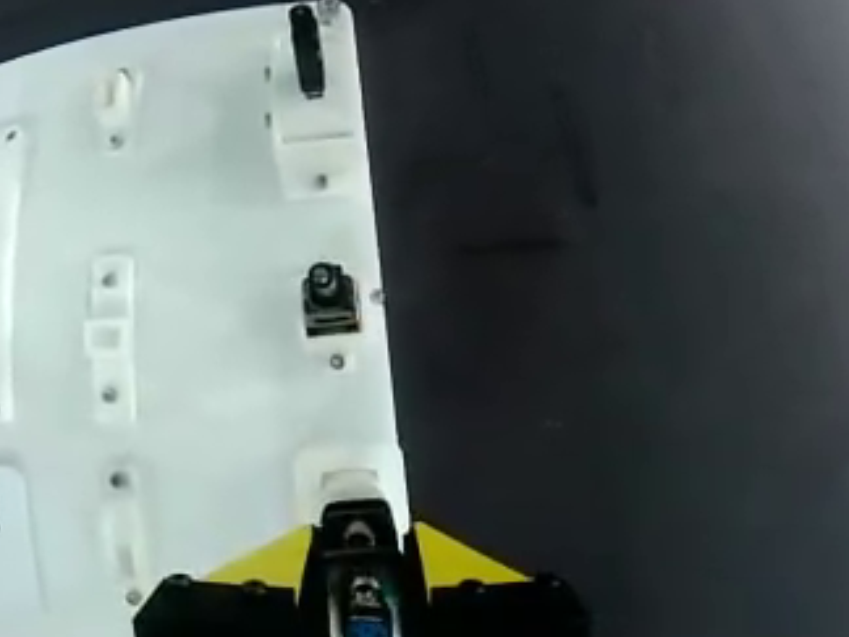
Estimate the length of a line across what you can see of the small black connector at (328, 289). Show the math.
Physical span ≈ 2.1 cm
Opposite edges: (326, 262), (333, 332)
Span in the image = √((333 - 326)² + (332 - 262)²) = 70 px
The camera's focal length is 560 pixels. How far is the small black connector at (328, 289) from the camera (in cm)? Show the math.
Distance = focal length × physical span / span in the image = 560 × 2.1 / 70 = 16.8 cm
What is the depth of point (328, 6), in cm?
19.2
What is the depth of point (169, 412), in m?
0.173
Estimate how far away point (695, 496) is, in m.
0.188
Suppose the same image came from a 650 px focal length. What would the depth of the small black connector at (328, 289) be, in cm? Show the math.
Distance = focal length × physical span / span in the image = 650 × 2.1 / 70 = 19.5 cm
